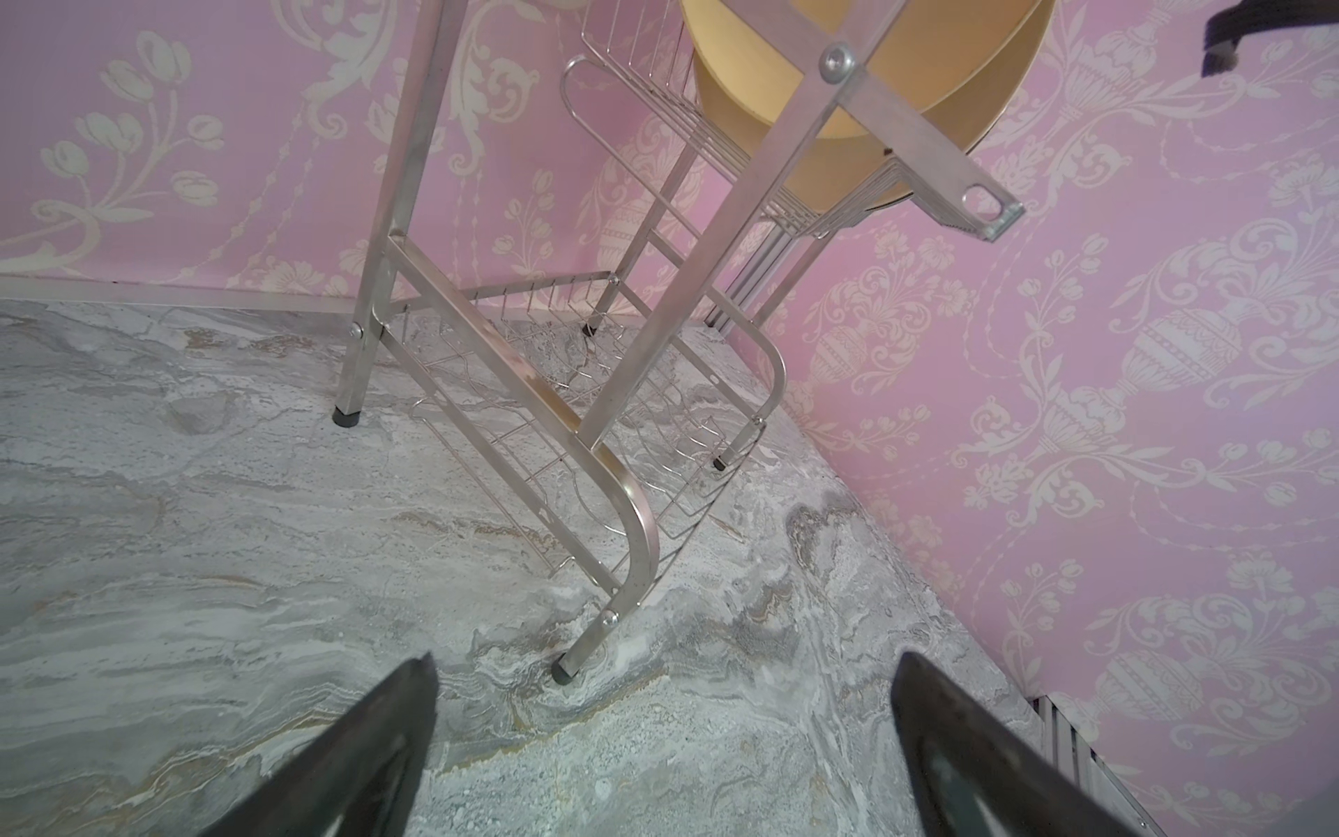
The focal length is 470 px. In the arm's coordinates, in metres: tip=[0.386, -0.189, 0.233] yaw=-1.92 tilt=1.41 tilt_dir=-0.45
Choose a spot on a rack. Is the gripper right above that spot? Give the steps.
Rack: at (621, 469)
Going straight down, the gripper lands: below the picture
Offset right in the picture ~ 0.019 m
Offset up in the picture ~ 0.126 m
Picture right, in the arm's axes = (cos(yaw), sin(yaw)) = (cos(-1.92), sin(-1.92)) = (-0.342, -0.940)
Picture up, in the arm's axes = (-sin(yaw), cos(yaw)) = (0.940, -0.342)
Move = offset right * picture right + offset up * picture up = 0.019 * (-0.342, -0.940) + 0.126 * (0.940, -0.342) = (0.112, -0.061) m
Goal = tip + move = (0.386, -0.189) + (0.112, -0.061) = (0.498, -0.250) m
Length of the move = sqrt(0.112**2 + (-0.061)**2) = 0.128 m
Lined up (within 0.02 m)? 0.128 >= 0.02, so no
